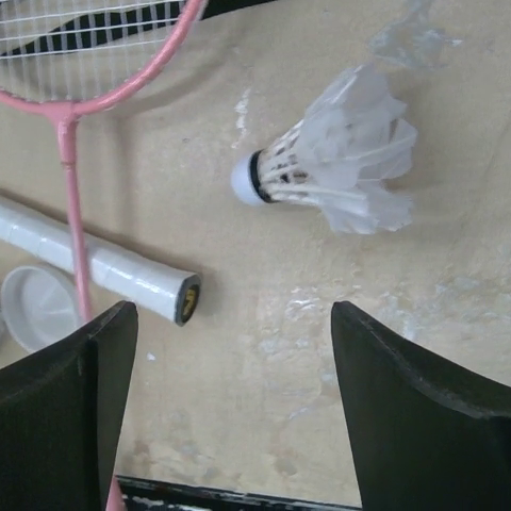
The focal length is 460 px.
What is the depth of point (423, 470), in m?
0.076
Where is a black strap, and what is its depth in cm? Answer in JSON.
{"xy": [78, 37], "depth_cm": 24.7}
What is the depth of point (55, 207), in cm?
29.4
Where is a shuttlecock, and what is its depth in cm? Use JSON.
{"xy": [325, 165], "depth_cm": 19.4}
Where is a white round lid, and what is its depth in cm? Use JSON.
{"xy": [36, 298], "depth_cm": 31.9}
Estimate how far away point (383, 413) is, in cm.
9.6
